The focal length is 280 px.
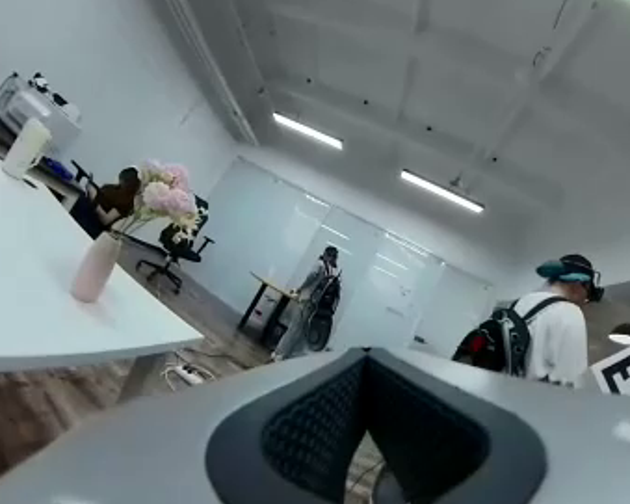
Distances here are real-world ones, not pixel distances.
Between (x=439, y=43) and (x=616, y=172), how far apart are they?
8.973 ft

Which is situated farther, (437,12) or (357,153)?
(357,153)

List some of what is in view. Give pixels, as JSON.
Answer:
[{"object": "backpack", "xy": [493, 341]}]

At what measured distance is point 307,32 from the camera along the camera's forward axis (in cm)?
325.0

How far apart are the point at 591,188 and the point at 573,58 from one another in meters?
2.01

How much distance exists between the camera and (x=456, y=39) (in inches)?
85.90

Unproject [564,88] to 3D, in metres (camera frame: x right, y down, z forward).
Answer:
(2.464, -1.615, 1.840)

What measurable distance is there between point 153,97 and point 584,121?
546.6 centimetres

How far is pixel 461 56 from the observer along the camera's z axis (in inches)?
91.03

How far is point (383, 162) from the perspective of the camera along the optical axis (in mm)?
5076

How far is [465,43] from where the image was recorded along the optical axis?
215.3 cm

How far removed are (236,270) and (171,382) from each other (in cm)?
315.5

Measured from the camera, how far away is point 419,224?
15.336 ft

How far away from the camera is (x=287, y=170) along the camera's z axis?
208.78 inches

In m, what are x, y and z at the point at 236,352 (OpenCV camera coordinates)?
(-0.840, 1.068, 2.982)

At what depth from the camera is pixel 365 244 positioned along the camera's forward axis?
15.414 ft

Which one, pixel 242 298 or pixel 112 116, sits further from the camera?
pixel 242 298

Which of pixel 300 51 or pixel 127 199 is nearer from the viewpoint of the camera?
pixel 127 199
